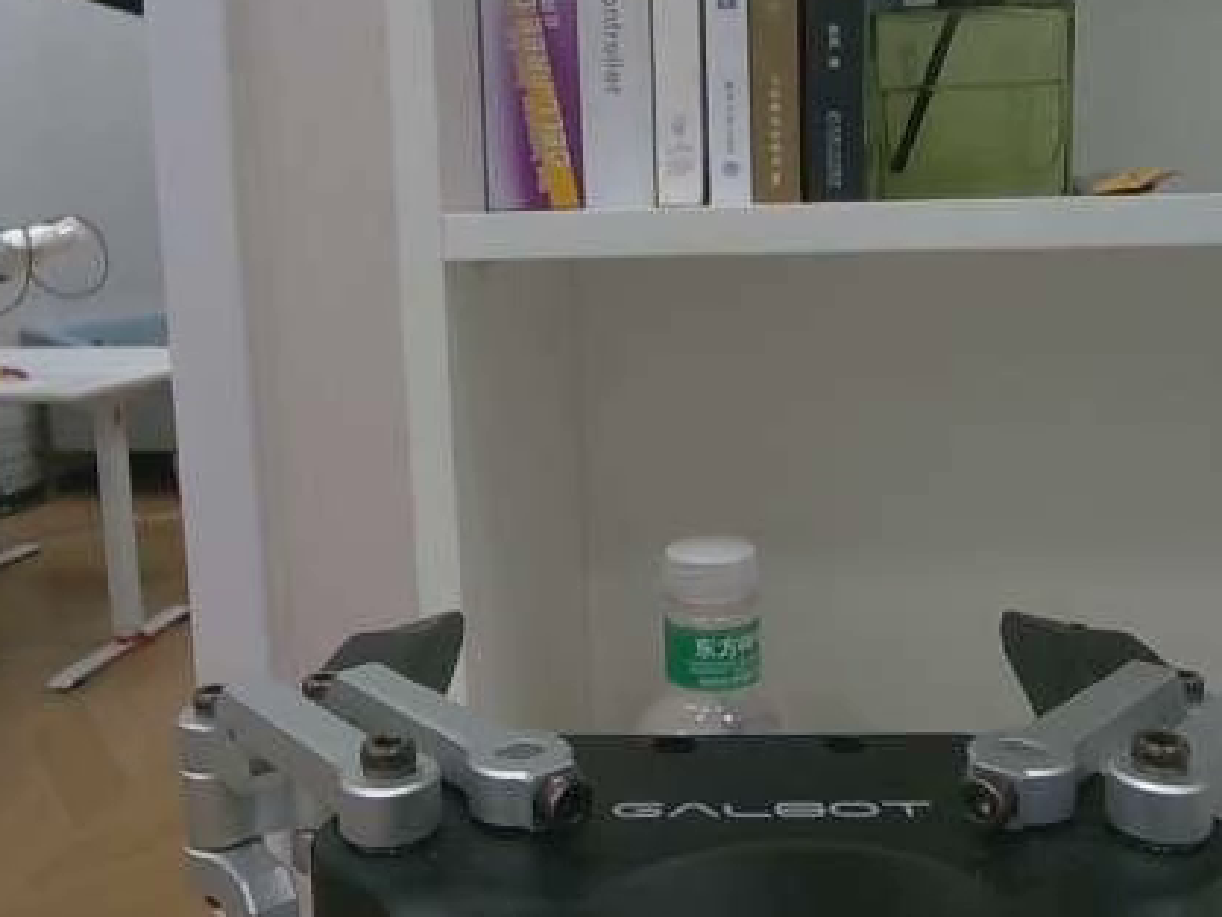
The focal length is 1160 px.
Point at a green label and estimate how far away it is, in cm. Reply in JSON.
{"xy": [707, 660], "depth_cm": 47.3}
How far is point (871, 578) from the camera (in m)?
0.676
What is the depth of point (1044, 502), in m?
0.659
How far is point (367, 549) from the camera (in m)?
0.721
